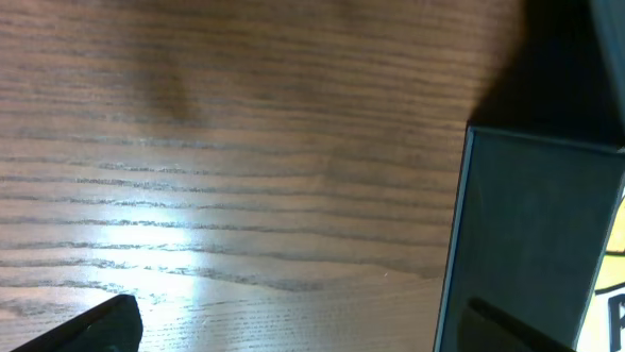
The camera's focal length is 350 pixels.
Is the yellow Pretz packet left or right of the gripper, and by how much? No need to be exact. 13 centimetres to the right
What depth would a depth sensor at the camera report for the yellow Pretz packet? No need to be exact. about 15 centimetres
